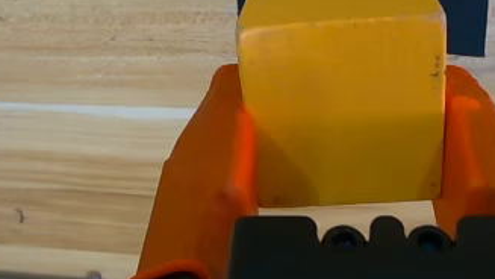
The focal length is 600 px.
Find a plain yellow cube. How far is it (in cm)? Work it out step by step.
Location: (341, 44)
Opposite edges: (243, 91), (444, 80)
Size in the image = √((444 − 243)² + (91 − 80)²) = 201 px
Physical size ≈ 4.0 cm
Depth = focal length × physical size ÷ size in the image = 600 × 4.0 ÷ 201 = 11.9 cm
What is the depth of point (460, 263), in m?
0.076
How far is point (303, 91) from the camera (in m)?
0.118
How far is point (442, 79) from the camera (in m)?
0.117
